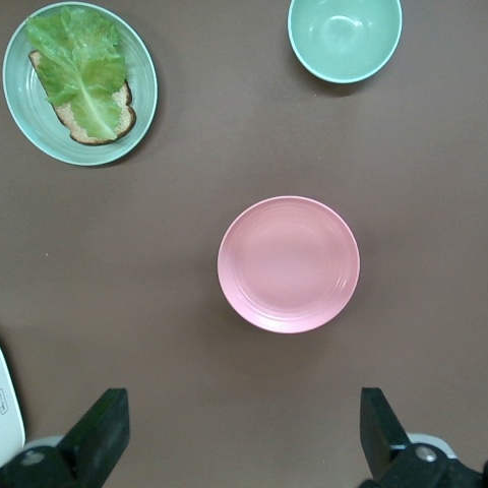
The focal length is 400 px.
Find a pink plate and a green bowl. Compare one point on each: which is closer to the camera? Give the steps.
Pink plate: pixel (289, 258), depth ≈ 56.8 cm
Green bowl: pixel (343, 40), depth ≈ 50.2 cm
Comparison: 50.2 < 56.8
Answer: green bowl
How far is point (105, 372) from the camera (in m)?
0.61
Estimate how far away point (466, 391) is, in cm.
60.8
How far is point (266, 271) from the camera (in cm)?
57.2
